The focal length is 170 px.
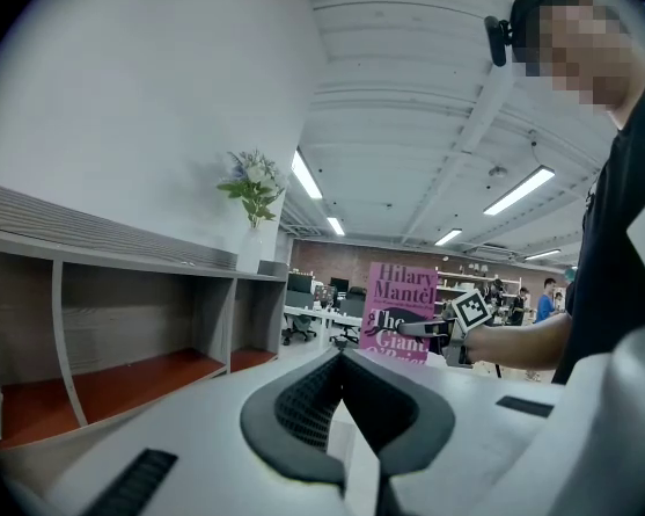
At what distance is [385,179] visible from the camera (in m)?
2.354

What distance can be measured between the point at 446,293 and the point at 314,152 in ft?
14.085

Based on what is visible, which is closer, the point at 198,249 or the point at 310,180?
the point at 198,249

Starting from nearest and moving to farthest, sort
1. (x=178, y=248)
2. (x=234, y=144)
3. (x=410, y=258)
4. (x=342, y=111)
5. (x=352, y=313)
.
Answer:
1. (x=178, y=248)
2. (x=234, y=144)
3. (x=342, y=111)
4. (x=352, y=313)
5. (x=410, y=258)

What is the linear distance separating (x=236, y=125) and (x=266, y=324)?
2.140 ft

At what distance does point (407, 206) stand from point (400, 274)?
3.088m

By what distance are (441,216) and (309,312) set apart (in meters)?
3.025

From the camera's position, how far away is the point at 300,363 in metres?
0.086

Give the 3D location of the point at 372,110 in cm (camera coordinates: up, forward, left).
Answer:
(141.4, 135.1, -43.8)

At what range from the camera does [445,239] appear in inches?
123.85

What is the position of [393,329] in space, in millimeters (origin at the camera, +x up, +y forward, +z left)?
(-162, 355, -157)

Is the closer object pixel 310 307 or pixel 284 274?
pixel 284 274

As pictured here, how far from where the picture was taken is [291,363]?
0.086 m

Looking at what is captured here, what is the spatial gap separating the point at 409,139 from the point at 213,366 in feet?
7.533

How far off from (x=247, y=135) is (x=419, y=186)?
2.588 m

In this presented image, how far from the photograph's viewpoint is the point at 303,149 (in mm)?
2080

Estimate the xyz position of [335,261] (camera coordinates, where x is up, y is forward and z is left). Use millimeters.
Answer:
(-88, 4420, -321)

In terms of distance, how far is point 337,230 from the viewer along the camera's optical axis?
4027 millimetres

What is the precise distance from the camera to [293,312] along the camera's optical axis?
8.583 ft

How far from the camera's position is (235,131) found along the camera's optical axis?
0.443 m

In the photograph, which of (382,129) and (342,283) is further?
(342,283)

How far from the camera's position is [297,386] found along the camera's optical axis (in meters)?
0.069

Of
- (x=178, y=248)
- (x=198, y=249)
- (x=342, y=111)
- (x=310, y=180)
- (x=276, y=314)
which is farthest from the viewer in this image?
(x=310, y=180)
